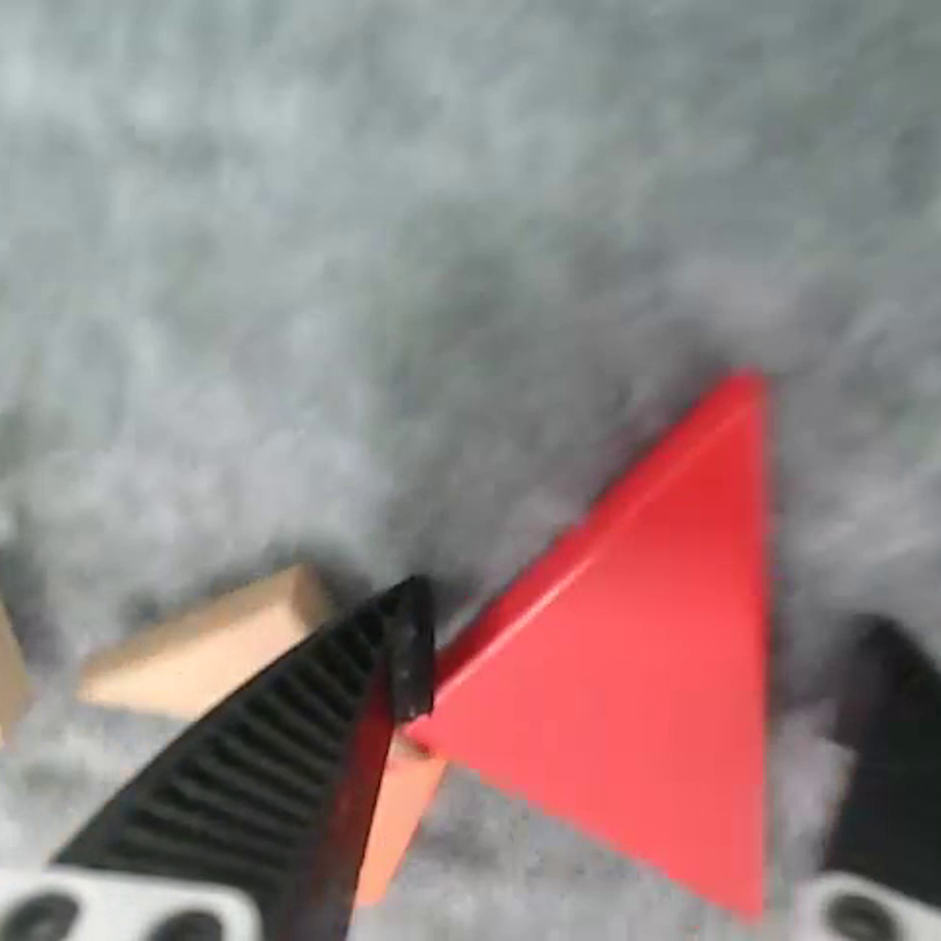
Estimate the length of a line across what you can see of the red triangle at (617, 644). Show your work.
True size ~ 3.8 cm
Edge pixels: (460, 642), (766, 646)
Size in pixels = sqrt((766 - 460)**2 + (646 - 642)**2) = 306 px
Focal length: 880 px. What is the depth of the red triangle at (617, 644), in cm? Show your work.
Distance from the camera = focal length * true size / size in pixels = 880 * 3.8 / 306 = 10.9 cm
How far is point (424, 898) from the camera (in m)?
0.16
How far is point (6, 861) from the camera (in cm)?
16.0
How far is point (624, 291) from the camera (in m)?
0.09
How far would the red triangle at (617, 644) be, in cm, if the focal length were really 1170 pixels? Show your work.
Distance from the camera = focal length * true size / size in pixels = 1170 * 3.8 / 306 = 14.5 cm
